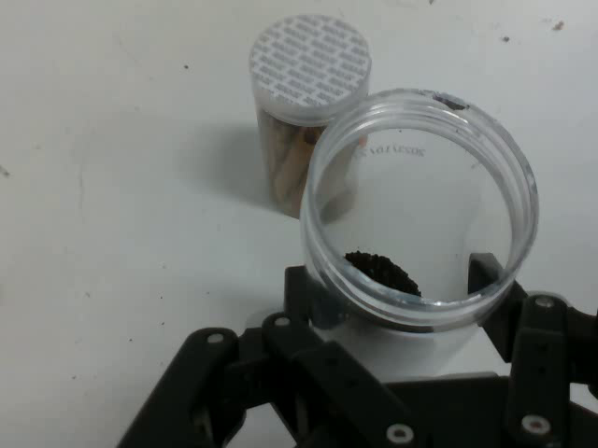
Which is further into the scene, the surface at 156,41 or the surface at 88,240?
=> The surface at 156,41.
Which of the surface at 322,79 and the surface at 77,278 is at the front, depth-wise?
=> The surface at 322,79.
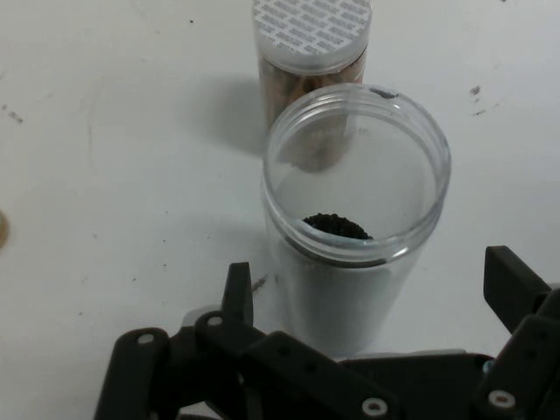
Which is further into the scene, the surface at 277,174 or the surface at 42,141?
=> The surface at 42,141.
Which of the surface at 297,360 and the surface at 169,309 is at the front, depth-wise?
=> The surface at 297,360.
